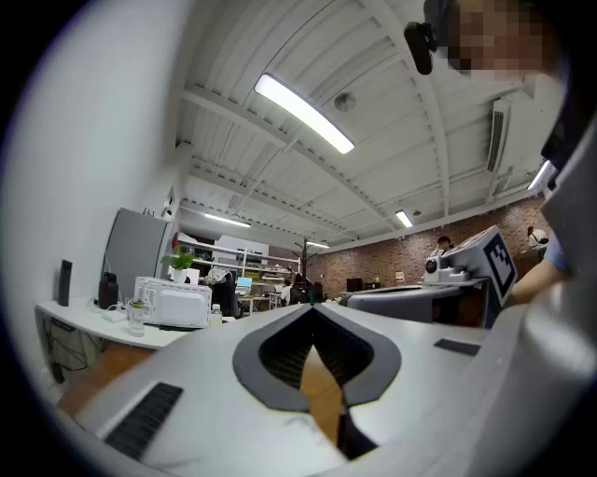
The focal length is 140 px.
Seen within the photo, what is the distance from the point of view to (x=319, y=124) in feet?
3.762

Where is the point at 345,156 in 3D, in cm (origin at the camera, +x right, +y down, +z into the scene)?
(55.1, -118.6, 193.4)

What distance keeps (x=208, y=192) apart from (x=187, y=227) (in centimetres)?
164.9

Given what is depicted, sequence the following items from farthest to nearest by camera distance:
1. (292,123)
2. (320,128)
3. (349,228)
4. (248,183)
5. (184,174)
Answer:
(349,228), (248,183), (184,174), (292,123), (320,128)

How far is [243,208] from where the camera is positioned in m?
3.389

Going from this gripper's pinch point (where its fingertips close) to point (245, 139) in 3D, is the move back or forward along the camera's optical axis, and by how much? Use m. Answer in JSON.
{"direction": "forward", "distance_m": 1.533}

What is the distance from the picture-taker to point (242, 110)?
1206mm

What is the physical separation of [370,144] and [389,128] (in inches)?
13.84

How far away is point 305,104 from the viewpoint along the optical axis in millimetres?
965

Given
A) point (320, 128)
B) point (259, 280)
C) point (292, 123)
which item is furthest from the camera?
point (259, 280)

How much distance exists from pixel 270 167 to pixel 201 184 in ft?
5.618

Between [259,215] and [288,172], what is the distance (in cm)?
186.1

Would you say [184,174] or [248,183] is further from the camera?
[248,183]

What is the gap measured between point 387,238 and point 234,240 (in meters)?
5.002

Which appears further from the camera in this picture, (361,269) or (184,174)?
(361,269)

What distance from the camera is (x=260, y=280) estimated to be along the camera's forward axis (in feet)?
12.184

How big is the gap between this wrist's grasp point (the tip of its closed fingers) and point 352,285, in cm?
491.7

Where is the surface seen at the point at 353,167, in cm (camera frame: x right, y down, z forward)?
(72.6, -111.3, 214.6)

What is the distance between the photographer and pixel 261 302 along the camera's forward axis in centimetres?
351.4

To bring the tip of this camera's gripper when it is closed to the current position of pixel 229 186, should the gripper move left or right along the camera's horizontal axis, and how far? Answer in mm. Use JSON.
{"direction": "left", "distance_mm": 1531}

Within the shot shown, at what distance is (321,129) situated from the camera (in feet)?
3.959

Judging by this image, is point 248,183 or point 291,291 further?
point 291,291

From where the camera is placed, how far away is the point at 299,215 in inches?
137.37

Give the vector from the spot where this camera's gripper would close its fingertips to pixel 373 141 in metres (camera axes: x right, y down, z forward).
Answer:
(0.875, -1.336, 1.519)

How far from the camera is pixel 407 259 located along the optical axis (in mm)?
3813

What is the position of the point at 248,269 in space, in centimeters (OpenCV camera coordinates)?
(-164.1, 96.2, 361.0)

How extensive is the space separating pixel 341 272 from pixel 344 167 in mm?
3854
